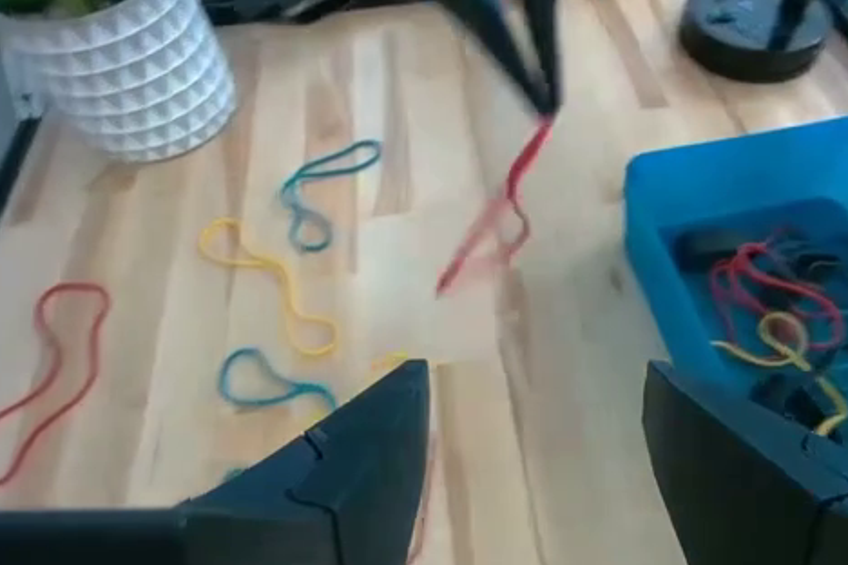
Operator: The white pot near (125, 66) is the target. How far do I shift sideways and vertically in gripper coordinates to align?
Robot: 26.8 centimetres to the left, 5.9 centimetres up
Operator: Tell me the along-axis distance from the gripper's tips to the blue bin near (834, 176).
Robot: 32.4 centimetres
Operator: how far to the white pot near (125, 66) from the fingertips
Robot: 43.9 centimetres
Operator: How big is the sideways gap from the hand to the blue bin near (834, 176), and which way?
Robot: 23.2 centimetres to the right
